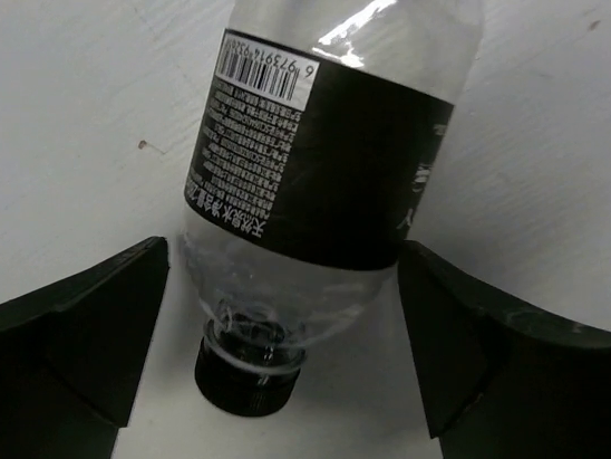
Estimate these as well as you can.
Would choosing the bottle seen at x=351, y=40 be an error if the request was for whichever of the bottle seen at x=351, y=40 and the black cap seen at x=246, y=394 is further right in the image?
no
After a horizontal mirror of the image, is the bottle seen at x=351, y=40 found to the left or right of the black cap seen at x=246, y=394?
left
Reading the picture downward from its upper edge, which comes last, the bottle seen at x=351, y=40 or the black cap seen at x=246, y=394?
the black cap
